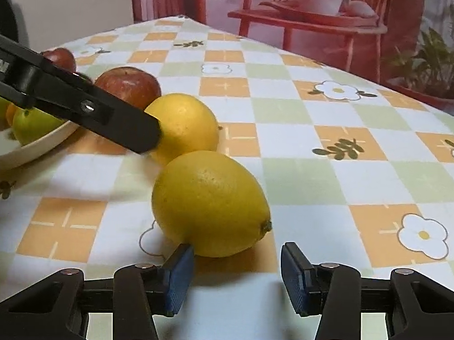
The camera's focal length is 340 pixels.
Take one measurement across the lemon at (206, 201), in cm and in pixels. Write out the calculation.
Real span ≈ 4.8 cm
Endpoints: (183, 154), (233, 254)
Span in the image = √((233 − 183)² + (254 − 154)²) = 112 px
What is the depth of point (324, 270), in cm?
10.1
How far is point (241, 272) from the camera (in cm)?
17.9
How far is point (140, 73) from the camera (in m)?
0.264
